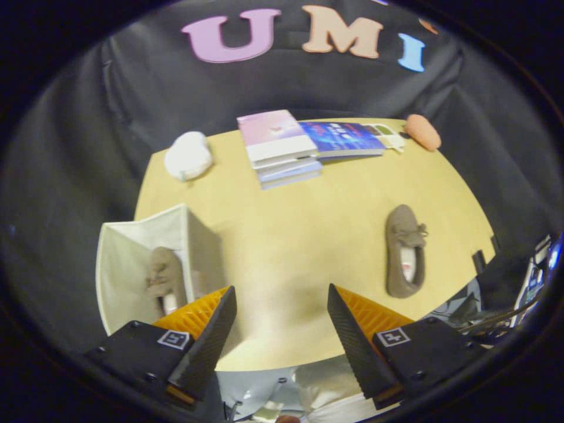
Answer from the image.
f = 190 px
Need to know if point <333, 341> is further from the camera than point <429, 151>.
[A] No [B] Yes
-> [A]
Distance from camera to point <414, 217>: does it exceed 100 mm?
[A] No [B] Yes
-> [B]
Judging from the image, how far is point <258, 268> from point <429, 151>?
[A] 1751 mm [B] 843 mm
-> [B]
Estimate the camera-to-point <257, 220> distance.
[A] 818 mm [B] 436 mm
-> [B]
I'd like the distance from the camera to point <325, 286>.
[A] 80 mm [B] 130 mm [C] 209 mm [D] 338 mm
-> [D]
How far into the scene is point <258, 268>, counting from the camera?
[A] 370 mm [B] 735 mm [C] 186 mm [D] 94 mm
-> [A]
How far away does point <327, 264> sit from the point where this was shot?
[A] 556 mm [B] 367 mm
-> [B]
